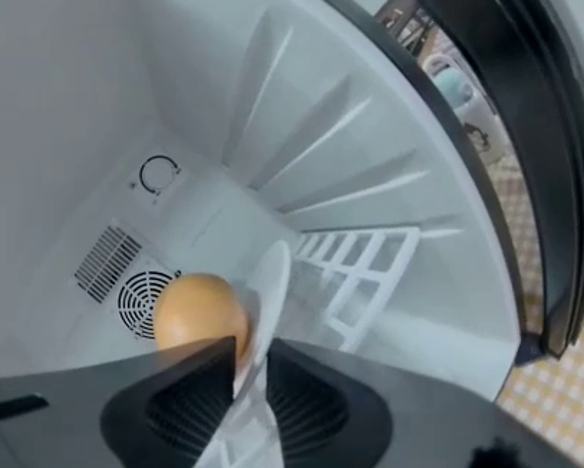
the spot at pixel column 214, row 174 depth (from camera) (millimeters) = 233
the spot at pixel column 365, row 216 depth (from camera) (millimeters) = 152
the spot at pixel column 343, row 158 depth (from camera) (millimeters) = 117
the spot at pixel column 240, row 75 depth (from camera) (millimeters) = 98
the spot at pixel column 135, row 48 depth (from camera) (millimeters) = 95
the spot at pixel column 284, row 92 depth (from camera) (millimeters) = 96
